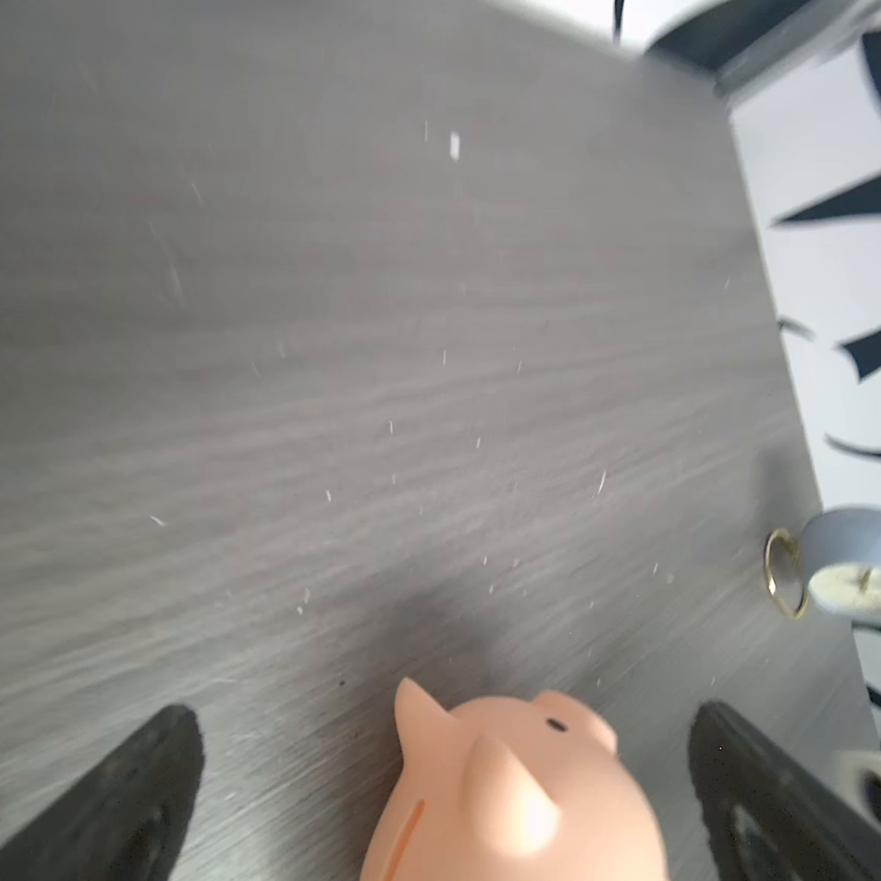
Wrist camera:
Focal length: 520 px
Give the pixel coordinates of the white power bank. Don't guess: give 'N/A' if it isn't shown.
N/A
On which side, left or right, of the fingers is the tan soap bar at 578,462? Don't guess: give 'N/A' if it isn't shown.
N/A
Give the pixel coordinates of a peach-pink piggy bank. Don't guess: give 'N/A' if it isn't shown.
513,813
